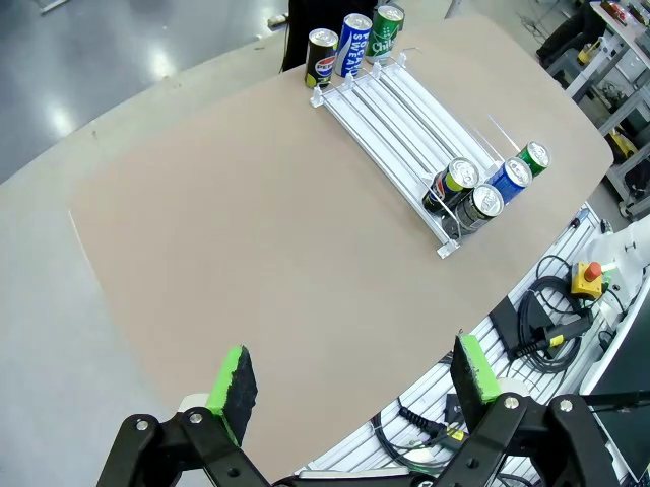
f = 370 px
Input: Depth to point column 53, row 22, please.
Options: 489 mm | 1815 mm | 942 mm | 254 mm
Output: 1815 mm
Input: How much distance separates the camera from point column 323, row 378?
Options: 783 mm | 216 mm | 510 mm | 332 mm
Output: 510 mm
Input: Is point column 79, row 396 less than 800 mm away from where the picture was taken?
Options: No | Yes
Output: No
Input: Is the distance from the camera to point column 95, row 384 greater than the distance to point column 373, row 368?
Options: Yes | No
Output: Yes
Input: i need the depth for point column 315, row 319
Options: 1754 mm | 970 mm | 537 mm
Output: 537 mm
